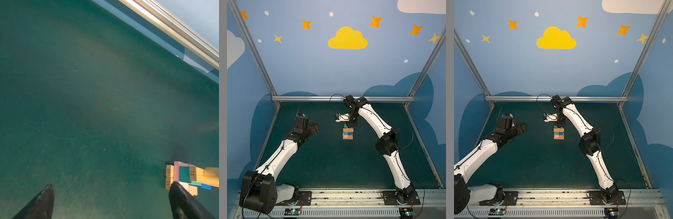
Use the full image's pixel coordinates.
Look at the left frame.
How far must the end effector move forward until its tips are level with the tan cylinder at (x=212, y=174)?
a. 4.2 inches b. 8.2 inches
a
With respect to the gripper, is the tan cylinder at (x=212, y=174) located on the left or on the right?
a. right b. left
a
